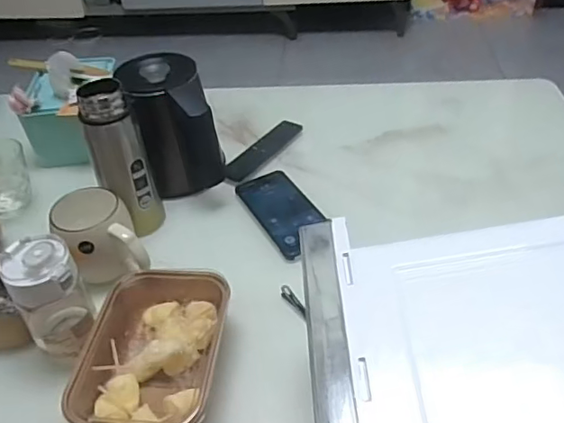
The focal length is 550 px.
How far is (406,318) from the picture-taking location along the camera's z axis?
38.1 cm

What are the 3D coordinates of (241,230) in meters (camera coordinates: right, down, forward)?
(-0.053, 0.025, 0.725)

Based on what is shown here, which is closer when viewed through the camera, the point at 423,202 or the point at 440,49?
the point at 423,202

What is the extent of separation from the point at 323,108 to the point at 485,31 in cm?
151.6

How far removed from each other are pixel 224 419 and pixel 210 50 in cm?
171.5

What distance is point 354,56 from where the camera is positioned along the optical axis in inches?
80.98

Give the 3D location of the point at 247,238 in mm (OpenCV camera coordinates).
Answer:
(-45, 35, 713)

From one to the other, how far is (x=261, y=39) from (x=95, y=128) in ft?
5.220

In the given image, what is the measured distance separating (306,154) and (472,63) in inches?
56.47

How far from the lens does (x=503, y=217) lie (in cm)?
69.1

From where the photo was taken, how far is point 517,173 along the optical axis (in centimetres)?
76.8

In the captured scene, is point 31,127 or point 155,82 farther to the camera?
point 31,127

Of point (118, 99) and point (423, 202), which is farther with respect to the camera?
point (423, 202)

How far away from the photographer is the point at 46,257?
1.689 feet

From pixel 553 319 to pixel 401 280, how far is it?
102 mm

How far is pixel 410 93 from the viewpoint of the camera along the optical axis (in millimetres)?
935

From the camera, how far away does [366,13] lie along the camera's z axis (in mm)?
2084

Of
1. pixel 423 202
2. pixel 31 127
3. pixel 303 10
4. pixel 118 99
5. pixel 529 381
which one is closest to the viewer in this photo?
pixel 529 381

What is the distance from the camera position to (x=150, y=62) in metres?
0.743

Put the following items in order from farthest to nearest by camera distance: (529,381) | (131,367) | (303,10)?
(303,10)
(131,367)
(529,381)

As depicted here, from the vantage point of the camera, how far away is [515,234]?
0.401 m

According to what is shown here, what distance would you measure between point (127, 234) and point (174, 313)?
0.104 metres

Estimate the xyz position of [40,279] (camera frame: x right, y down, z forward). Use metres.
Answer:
(-0.226, 0.064, 0.520)
